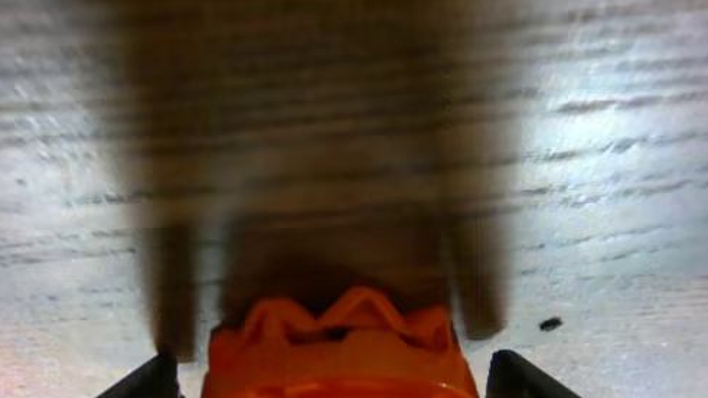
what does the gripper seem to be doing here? it seems to be grasping or lining up to grasp an orange object with a wavy edge.
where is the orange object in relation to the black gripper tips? the orange object is between the two black gripper tips.
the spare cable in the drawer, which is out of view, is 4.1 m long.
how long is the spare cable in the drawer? the spare cable in the drawer is 4.1 m long.
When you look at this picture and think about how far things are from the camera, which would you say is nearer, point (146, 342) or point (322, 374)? point (322, 374)
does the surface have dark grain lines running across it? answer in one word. yes
